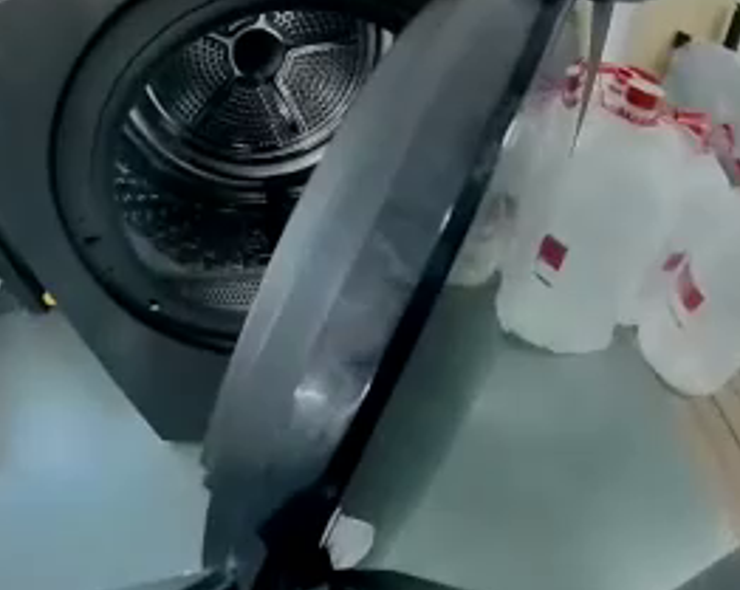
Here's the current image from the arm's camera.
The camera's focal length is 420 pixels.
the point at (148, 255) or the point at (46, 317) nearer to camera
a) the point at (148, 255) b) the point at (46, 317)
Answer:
a
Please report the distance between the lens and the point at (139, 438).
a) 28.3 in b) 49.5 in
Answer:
a
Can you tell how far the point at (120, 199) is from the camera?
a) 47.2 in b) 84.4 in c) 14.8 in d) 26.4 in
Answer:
c
